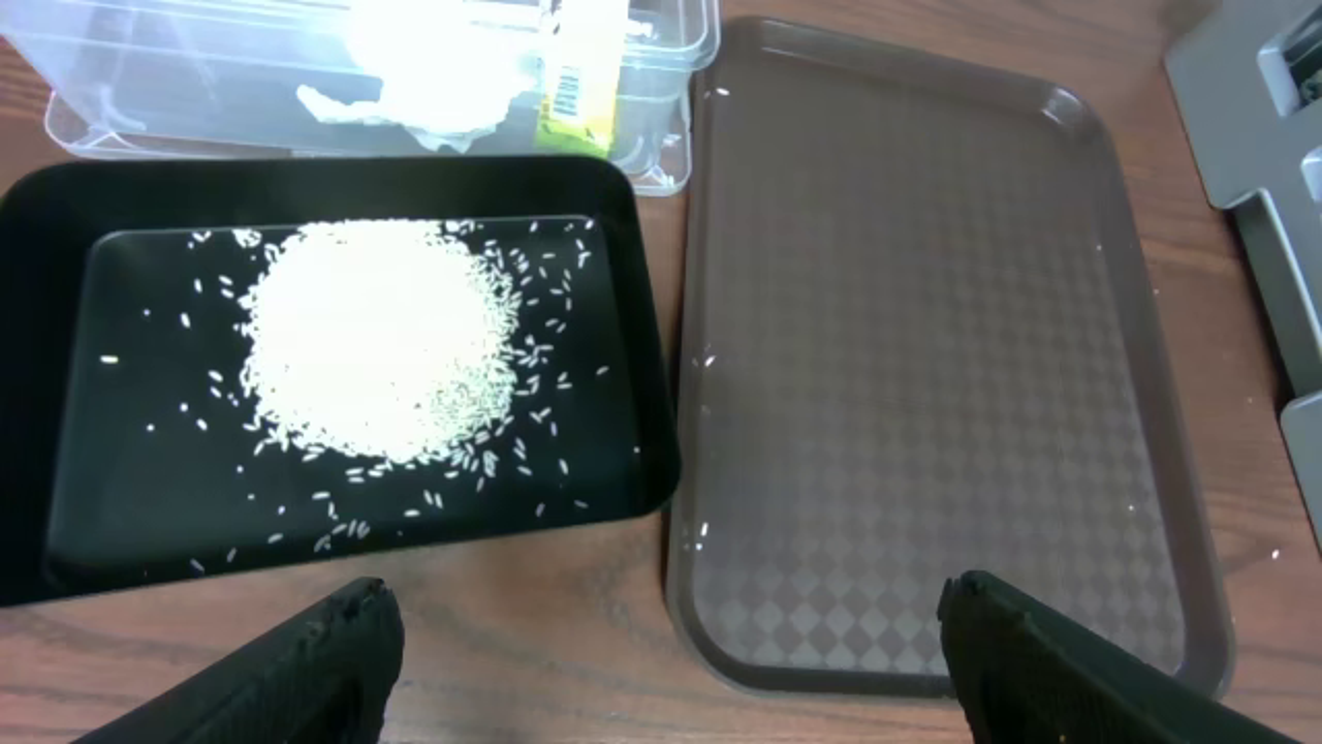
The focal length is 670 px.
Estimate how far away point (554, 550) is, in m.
0.309
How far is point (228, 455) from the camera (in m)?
0.294
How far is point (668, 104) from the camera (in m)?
0.332
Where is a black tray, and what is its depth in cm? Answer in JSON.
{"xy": [131, 513], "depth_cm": 27.8}
